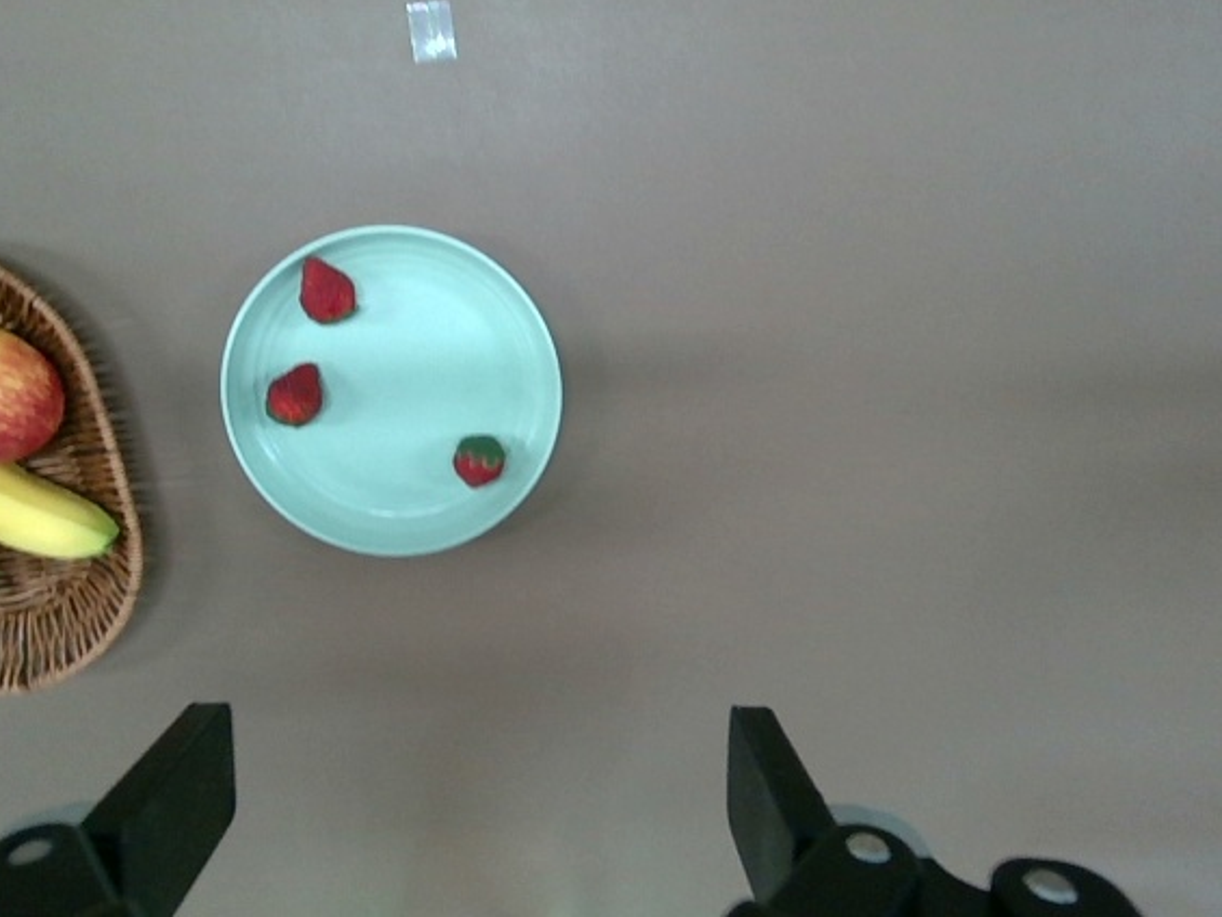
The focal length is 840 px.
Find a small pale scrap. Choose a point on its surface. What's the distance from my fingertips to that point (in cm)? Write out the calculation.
Where the fingertips would meet: at (484, 724), depth ≈ 16.4 cm
Small pale scrap: at (431, 31), depth ≈ 46.5 cm
Ahead = object depth − fingertip depth = 46.5 − 16.4 = 30.1 cm
Right of the fingertips ≈ -4.8 cm
Down from the fingertips ≈ -27.2 cm
Distance = √(ahead² + right² + down²) = √(30.1² + (-4.8)² + (-27.2)²) = 40.9 cm
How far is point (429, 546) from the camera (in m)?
0.515
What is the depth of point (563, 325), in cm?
51.0
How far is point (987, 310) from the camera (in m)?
0.521
